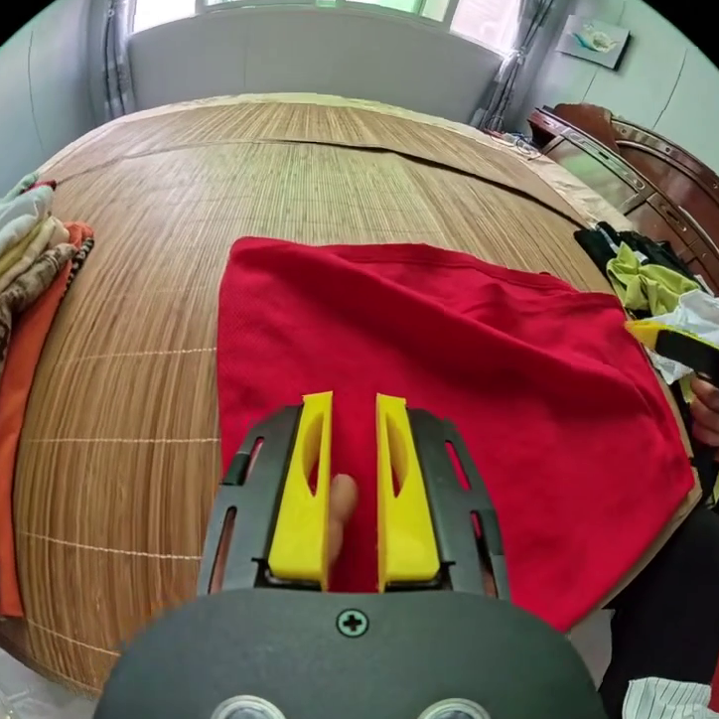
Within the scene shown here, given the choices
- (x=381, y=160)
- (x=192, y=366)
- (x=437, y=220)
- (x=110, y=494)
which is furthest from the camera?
(x=381, y=160)

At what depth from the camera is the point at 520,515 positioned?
0.217m

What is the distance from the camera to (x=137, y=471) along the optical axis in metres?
0.179

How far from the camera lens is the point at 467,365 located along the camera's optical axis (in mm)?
290

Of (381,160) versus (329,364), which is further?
(381,160)

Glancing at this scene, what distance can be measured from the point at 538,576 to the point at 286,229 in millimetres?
537

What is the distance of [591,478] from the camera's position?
0.252 metres

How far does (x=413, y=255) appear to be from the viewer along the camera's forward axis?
39.3 cm

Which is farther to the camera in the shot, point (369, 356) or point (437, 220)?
point (437, 220)

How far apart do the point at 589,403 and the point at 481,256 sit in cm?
31.0

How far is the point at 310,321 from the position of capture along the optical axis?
10.98 inches

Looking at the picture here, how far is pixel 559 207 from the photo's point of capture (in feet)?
3.059

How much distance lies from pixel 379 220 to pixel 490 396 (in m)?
0.350

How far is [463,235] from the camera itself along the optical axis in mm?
505

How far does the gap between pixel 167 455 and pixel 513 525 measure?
12.69 inches

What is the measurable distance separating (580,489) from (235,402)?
0.379 meters

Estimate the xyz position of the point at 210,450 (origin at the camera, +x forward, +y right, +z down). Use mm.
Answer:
(205, -126, 72)

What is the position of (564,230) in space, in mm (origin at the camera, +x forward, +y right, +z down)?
(769, 695, -467)

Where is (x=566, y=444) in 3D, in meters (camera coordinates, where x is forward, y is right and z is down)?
(0.272, 0.250, 0.092)

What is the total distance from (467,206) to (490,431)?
22.82 inches

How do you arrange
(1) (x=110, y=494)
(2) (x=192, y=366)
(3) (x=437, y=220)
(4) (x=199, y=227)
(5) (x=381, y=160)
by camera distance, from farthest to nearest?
1. (5) (x=381, y=160)
2. (3) (x=437, y=220)
3. (4) (x=199, y=227)
4. (2) (x=192, y=366)
5. (1) (x=110, y=494)

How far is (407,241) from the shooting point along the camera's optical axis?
0.441 meters
